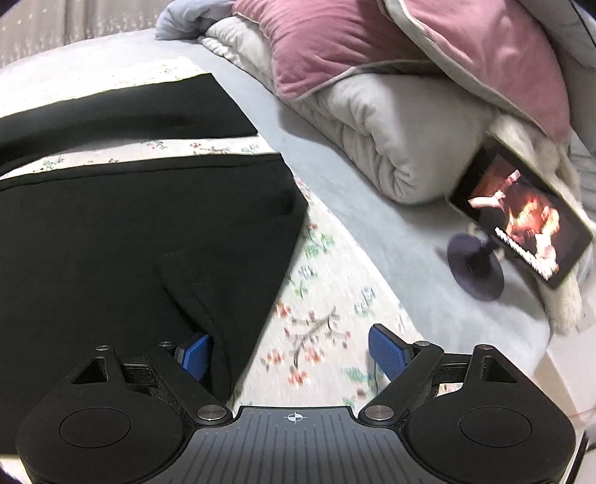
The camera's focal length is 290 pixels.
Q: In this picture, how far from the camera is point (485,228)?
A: It's roughly 0.22 metres from the lens.
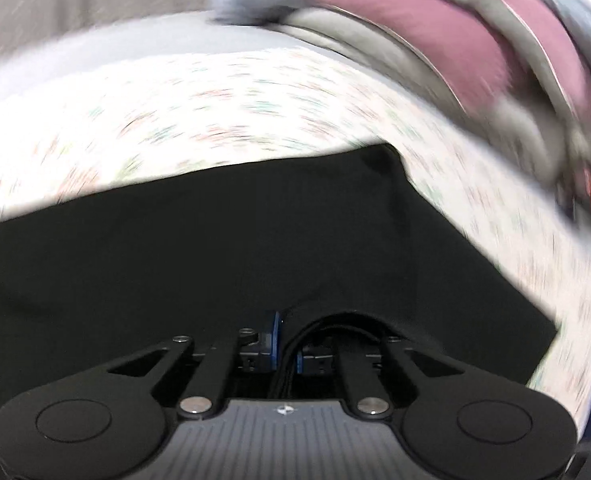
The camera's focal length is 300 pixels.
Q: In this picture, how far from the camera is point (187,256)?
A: It's roughly 0.16 metres from the lens.
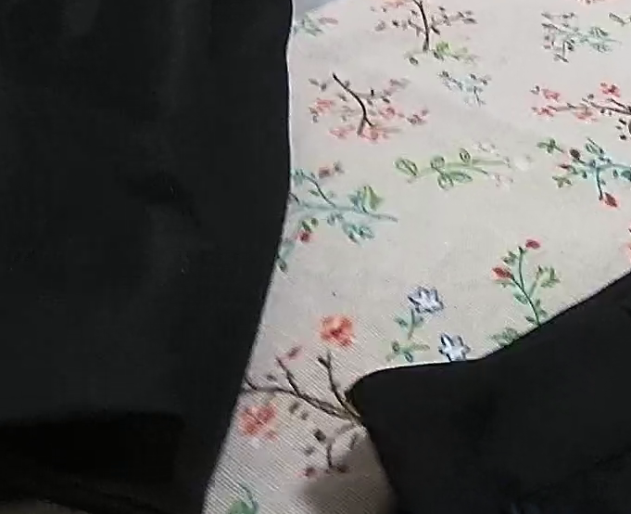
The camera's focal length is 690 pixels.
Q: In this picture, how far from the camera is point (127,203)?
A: It's roughly 0.16 metres from the lens.
